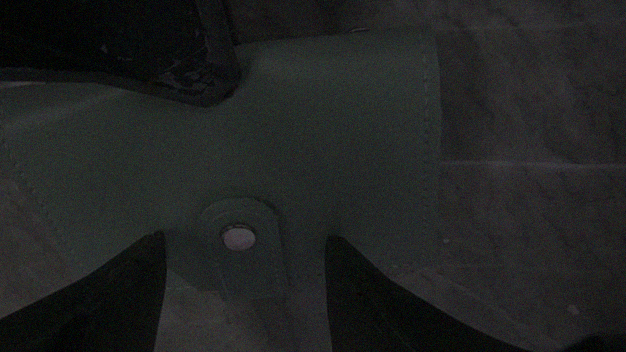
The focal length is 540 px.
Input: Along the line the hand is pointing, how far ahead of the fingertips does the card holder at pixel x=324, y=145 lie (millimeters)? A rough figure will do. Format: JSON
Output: {"value_mm": 9}
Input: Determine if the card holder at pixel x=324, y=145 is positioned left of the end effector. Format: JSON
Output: {"value": false}
